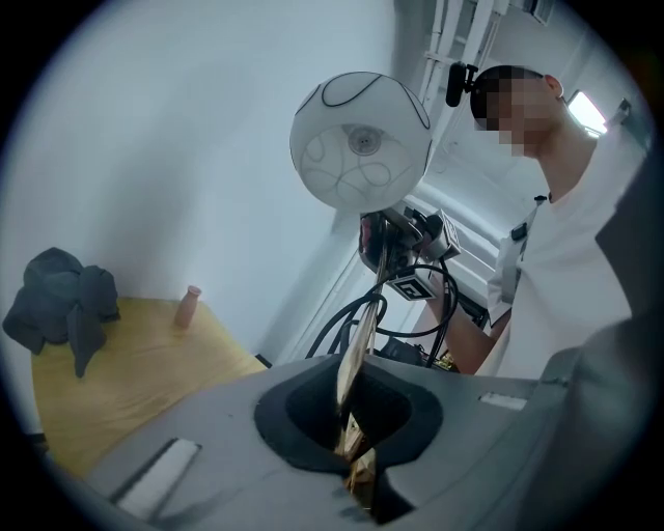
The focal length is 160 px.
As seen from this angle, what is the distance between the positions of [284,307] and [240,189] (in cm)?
107.3

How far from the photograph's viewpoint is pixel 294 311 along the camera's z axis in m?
1.329

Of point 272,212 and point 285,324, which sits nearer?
point 272,212

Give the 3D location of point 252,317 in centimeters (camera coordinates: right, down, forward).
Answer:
(-58.1, 37.3, 100.3)

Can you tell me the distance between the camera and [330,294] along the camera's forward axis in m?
1.204

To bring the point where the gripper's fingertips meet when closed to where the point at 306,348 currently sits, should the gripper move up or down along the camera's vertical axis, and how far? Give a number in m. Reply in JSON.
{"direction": "down", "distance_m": 0.608}

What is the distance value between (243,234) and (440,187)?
5.974ft

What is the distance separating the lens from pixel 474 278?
50.43 inches

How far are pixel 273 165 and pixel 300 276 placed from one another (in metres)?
0.966

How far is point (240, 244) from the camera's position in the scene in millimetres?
635

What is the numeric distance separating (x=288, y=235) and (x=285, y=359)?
96.4 cm

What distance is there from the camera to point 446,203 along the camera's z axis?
929 mm

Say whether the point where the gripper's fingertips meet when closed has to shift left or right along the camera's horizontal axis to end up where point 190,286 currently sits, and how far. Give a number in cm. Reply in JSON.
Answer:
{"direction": "left", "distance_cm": 45.0}

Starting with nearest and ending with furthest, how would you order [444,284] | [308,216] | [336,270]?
[444,284] < [308,216] < [336,270]

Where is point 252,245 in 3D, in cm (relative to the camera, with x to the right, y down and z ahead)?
(-39.9, -9.8, 70.7)

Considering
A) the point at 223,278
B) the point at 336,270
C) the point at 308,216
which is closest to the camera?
the point at 223,278

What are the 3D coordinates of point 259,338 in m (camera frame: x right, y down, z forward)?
(-0.670, 0.658, 1.248)

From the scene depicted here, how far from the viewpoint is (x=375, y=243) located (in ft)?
0.760

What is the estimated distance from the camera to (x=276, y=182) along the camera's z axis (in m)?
0.633

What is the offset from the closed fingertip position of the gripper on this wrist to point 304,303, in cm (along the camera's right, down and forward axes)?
(-27.4, 28.2, 122.9)

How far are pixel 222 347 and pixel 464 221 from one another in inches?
59.58

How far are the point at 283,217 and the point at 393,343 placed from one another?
105.9cm

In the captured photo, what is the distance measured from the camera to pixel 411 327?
4.133 ft

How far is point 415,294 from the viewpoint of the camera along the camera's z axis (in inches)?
8.71

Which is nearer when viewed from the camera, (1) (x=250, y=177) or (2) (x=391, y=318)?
(1) (x=250, y=177)

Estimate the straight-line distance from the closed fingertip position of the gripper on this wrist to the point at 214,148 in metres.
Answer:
0.574

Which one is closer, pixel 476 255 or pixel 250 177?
pixel 250 177
